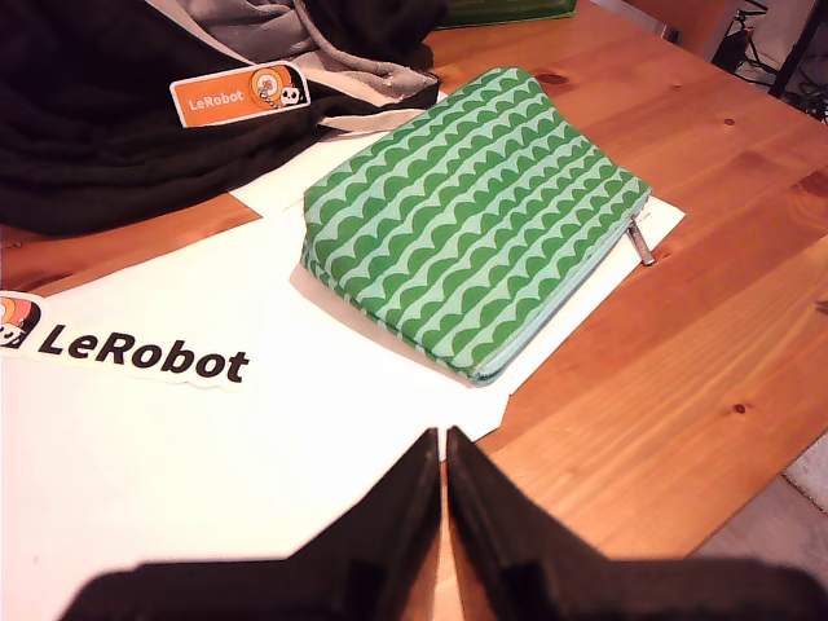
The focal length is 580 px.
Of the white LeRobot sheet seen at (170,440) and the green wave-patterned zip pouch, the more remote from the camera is the green wave-patterned zip pouch.
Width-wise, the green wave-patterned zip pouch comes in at 143 millimeters.
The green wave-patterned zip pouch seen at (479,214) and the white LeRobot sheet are 204 millimeters apart.
